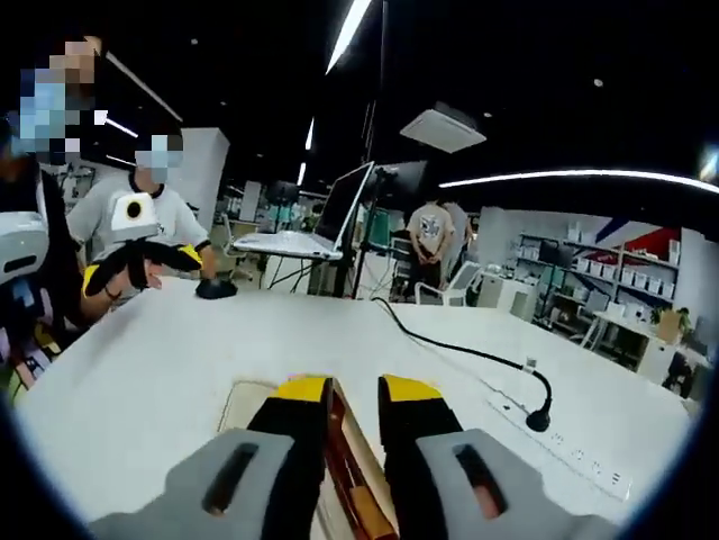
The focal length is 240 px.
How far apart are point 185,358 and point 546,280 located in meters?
4.054

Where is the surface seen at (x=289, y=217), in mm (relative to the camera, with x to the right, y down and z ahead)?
(-1176, -914, 4022)

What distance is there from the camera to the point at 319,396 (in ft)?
0.280

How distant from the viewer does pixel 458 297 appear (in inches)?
82.71

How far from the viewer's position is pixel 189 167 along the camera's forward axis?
334.2 centimetres

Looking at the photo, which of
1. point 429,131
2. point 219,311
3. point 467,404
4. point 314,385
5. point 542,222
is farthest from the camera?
point 542,222

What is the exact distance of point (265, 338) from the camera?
343mm

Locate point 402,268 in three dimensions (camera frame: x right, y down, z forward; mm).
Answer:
(559, -13, 2795)

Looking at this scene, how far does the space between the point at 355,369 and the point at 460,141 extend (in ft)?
11.140

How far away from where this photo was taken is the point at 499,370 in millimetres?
344

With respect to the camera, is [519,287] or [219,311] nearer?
[219,311]

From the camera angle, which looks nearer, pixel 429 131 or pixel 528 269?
pixel 429 131

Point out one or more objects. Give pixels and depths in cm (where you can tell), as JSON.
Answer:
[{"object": "laptop", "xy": [294, 244]}, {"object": "case", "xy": [351, 478]}, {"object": "power strip", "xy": [579, 459]}, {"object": "pale tray", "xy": [243, 403], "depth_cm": 19.2}]

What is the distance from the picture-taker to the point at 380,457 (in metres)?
0.161

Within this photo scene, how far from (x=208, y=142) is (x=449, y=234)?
449.9 cm

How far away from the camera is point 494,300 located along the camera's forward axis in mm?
2728

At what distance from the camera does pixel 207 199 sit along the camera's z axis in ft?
13.230

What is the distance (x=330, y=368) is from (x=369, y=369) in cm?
5.5
